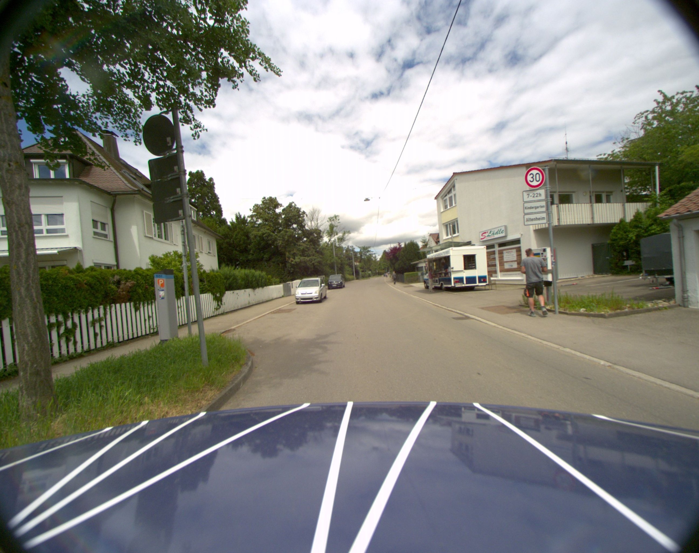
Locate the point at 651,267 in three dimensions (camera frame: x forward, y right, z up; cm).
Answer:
(987, 1209, 46)

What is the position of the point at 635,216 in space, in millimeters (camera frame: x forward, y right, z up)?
(13861, 16088, 3557)

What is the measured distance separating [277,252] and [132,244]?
65.0 ft

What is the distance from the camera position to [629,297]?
9.04 meters

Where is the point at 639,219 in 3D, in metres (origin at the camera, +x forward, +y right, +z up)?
(13.67, 16.06, 3.34)

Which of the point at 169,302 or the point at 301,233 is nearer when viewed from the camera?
the point at 169,302

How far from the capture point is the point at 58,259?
1084 cm

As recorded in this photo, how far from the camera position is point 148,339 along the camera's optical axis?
746 cm

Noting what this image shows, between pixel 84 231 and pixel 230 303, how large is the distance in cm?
706

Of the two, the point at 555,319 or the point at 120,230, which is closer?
the point at 555,319

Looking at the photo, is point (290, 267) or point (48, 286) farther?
point (290, 267)

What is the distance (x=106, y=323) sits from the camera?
6298 millimetres

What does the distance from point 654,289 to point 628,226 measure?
688 centimetres

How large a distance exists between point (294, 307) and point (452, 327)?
378 inches

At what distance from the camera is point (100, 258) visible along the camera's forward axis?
1193 cm

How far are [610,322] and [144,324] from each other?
12729 millimetres

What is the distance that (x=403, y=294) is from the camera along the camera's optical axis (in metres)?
19.4

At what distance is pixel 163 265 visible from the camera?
10631 millimetres

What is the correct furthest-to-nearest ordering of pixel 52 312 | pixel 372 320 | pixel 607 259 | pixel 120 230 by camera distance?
pixel 607 259 > pixel 120 230 > pixel 372 320 > pixel 52 312

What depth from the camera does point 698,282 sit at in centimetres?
636

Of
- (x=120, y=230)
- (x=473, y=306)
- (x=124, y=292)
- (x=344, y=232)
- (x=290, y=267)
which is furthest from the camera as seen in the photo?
(x=344, y=232)

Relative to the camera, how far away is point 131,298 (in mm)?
6966

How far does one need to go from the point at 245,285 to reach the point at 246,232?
15373mm
